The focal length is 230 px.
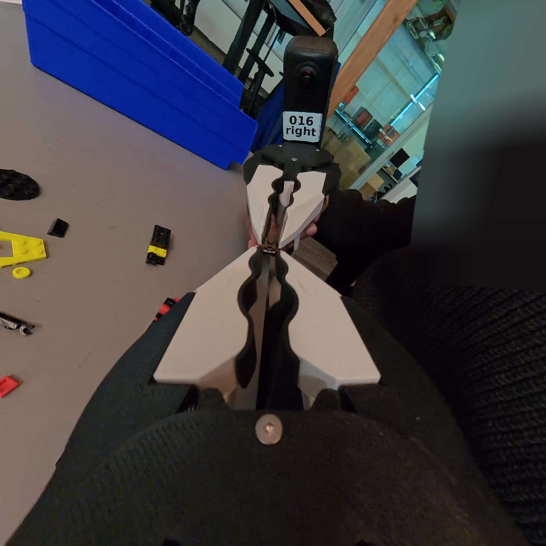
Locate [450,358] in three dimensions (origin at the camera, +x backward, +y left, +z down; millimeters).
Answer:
(-143, -111, 53)

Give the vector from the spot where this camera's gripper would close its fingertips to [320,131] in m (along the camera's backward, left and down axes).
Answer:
(-0.085, -0.049, -0.132)

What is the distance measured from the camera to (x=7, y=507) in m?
0.103

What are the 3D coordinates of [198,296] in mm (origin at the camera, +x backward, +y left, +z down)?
(-94, 30, 10)

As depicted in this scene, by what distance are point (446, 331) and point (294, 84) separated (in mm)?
235

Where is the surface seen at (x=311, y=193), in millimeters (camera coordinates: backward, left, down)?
(-182, -31, -63)

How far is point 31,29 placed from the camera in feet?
0.846

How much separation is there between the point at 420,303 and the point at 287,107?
8.48 inches

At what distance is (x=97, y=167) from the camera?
0.250 m

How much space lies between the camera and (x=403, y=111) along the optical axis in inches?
184.04

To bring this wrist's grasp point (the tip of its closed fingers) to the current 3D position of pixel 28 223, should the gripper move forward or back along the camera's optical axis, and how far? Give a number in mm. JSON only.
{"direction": "forward", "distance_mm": 25}

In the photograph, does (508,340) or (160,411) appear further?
(508,340)

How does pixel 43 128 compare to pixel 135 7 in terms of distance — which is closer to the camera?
pixel 43 128

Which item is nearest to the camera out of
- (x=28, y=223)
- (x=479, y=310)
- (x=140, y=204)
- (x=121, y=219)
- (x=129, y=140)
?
(x=479, y=310)

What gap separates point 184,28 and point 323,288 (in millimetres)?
3603

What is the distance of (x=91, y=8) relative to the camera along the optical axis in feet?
0.818

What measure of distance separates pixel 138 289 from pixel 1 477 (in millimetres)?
122

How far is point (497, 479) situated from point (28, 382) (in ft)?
0.805

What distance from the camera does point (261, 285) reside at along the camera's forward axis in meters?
0.300

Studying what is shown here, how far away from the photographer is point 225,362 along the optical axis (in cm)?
6.8

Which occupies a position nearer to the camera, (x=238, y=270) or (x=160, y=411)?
(x=160, y=411)

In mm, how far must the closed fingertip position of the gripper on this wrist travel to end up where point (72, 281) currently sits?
153

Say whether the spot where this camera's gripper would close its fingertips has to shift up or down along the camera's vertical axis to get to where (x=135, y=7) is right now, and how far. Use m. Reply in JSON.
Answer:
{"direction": "up", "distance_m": 0.427}

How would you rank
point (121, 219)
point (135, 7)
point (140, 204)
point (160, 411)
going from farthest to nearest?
1. point (135, 7)
2. point (140, 204)
3. point (121, 219)
4. point (160, 411)

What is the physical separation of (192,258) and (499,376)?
25.9 centimetres

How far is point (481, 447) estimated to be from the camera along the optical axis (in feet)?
0.377

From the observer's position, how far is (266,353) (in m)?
0.238
